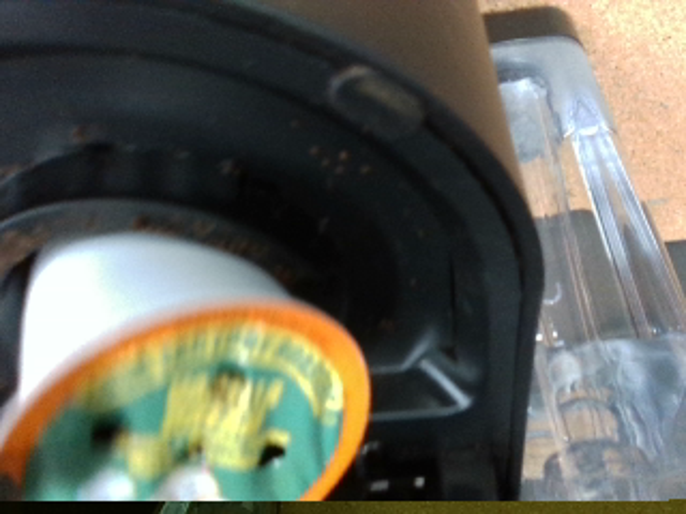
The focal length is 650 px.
- which one closer to camera, pixel (112,283) or pixel (654,343)?
a) pixel (654,343)
b) pixel (112,283)
- b)
- Which one is more in the foreground, pixel (410,341) or pixel (129,339)?
a) pixel (410,341)
b) pixel (129,339)
- b)
- Which is further off, pixel (170,61) or pixel (582,223)?
a) pixel (170,61)
b) pixel (582,223)
- b)
- Is pixel (277,71) less than 40 mm away from where the picture was taken?
a) No
b) Yes
- a)
- What's the distance between pixel (170,61) and pixel (582,223)?
a) 453 mm
b) 248 mm
c) 826 mm
- b)
